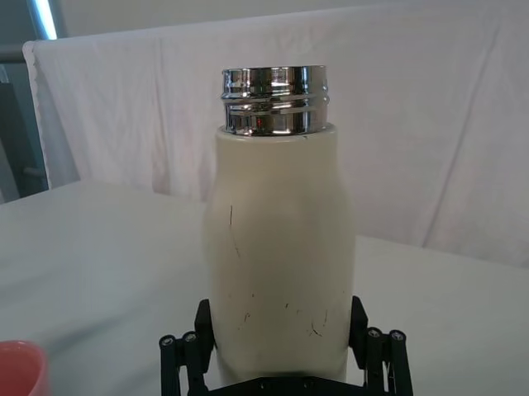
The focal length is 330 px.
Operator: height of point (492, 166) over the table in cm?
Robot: About 11 centimeters
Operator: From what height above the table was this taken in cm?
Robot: About 22 centimeters
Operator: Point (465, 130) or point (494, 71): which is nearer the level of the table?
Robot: Point (465, 130)
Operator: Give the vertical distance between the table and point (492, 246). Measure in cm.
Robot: About 0 centimeters
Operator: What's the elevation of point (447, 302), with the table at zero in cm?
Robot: About 0 centimeters
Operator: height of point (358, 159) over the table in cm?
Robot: About 10 centimeters
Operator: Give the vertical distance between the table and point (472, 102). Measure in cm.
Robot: About 19 centimeters
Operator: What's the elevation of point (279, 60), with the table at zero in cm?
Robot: About 24 centimeters
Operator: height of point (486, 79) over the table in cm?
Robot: About 21 centimeters
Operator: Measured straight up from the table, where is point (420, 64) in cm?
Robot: About 23 centimeters
